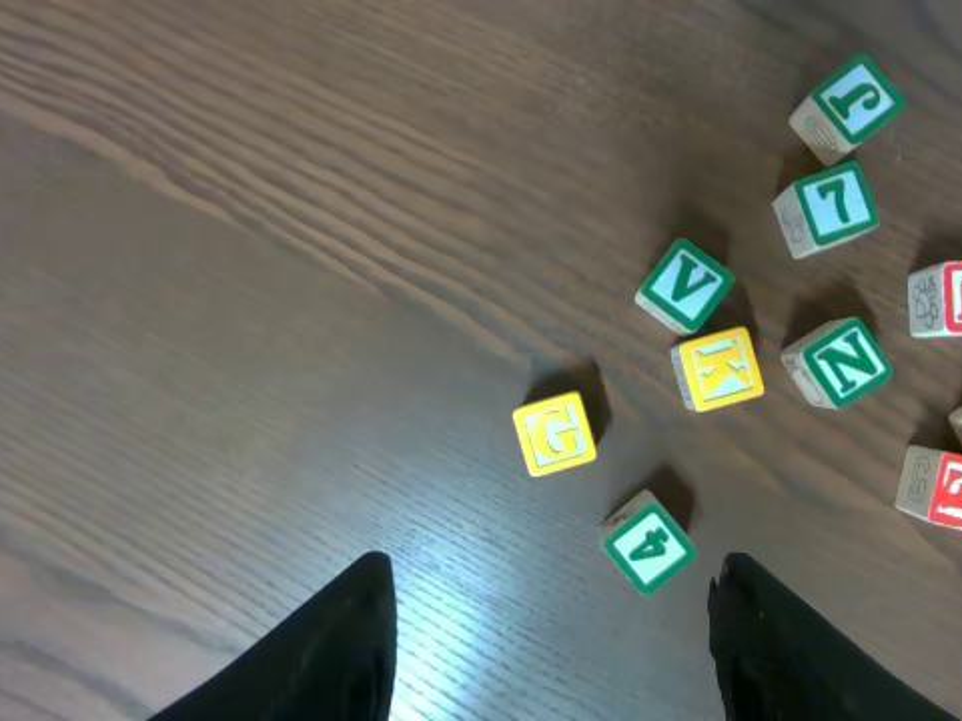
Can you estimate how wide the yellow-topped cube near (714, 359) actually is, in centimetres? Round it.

approximately 3 cm

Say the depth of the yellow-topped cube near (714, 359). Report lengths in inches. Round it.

approximately 11 in

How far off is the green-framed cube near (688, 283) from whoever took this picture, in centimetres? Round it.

approximately 28 cm

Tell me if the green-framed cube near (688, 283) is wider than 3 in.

no

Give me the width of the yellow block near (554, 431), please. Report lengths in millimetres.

approximately 29 mm

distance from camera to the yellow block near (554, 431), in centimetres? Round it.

approximately 28 cm

